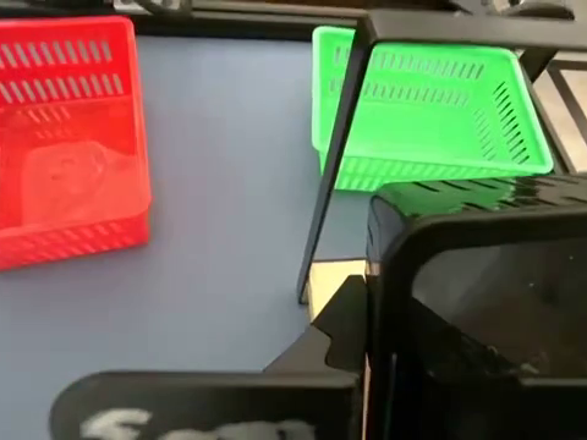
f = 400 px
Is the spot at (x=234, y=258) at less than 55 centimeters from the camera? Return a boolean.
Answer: True
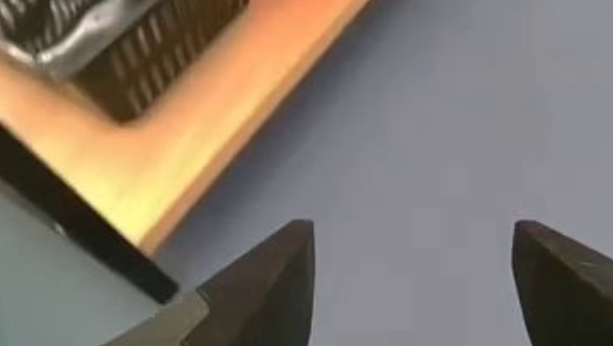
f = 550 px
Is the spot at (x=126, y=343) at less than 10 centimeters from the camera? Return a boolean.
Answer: True
